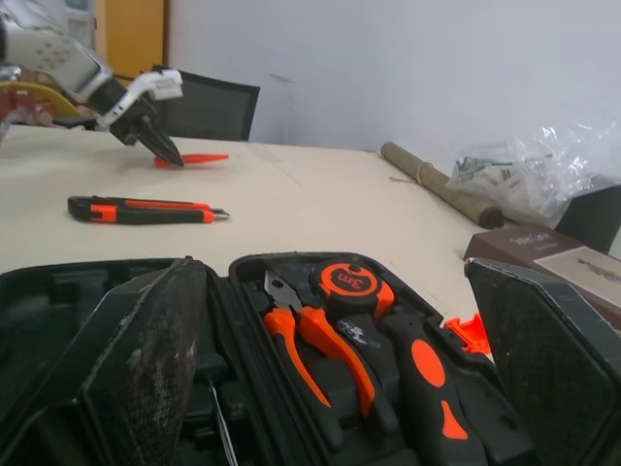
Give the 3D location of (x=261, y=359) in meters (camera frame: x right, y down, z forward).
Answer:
(-0.028, 0.071, 0.213)

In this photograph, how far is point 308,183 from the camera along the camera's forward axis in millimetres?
621

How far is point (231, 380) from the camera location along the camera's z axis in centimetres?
20.5

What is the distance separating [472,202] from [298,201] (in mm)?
288

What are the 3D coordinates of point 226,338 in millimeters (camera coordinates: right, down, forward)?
(-50, 62, 226)

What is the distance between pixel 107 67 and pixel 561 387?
1.819 ft

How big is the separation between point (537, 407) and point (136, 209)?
1.293 ft

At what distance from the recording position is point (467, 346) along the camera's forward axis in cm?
26.8

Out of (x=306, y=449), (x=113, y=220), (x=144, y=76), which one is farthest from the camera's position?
(x=144, y=76)

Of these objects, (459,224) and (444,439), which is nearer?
(444,439)

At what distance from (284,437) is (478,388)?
13.3 cm

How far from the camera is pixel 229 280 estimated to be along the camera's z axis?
274 mm

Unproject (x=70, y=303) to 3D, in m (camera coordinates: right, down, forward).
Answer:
(-0.156, 0.045, 0.245)

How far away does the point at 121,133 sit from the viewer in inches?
19.37

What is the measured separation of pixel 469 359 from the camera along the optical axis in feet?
0.815

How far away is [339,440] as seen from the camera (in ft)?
0.591

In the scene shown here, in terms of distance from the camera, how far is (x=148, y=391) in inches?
2.48

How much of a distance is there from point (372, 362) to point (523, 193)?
458 mm

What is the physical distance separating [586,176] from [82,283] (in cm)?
57.4

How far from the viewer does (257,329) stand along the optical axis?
9.09 inches

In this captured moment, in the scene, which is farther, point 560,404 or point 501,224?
point 501,224

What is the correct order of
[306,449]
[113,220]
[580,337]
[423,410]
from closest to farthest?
[580,337]
[306,449]
[423,410]
[113,220]

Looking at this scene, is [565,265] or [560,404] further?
[565,265]
